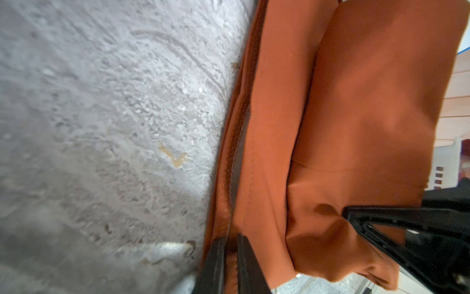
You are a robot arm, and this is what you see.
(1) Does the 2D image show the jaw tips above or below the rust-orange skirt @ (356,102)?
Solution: below
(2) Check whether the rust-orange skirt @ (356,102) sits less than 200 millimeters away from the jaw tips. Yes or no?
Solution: yes
